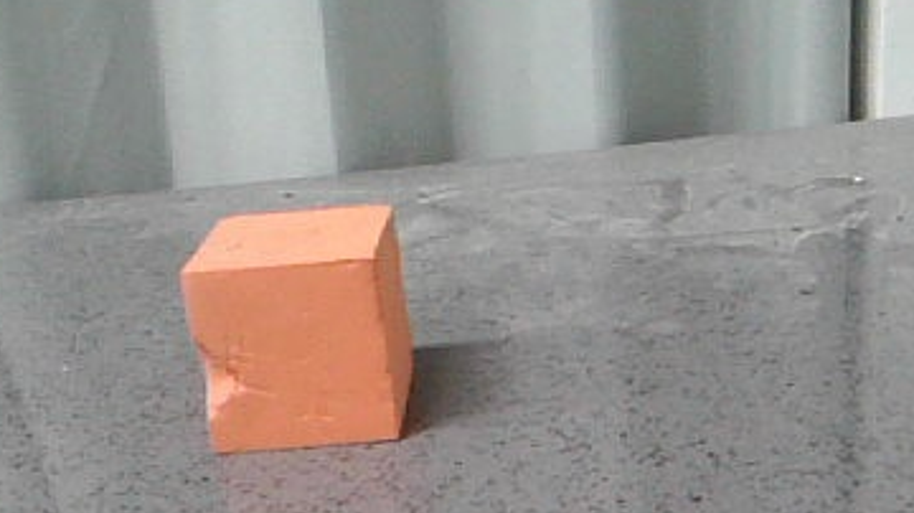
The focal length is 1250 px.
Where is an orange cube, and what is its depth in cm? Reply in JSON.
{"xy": [295, 295], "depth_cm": 37.6}
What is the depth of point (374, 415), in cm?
39.2
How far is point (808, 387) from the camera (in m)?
0.404
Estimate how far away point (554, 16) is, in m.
0.703
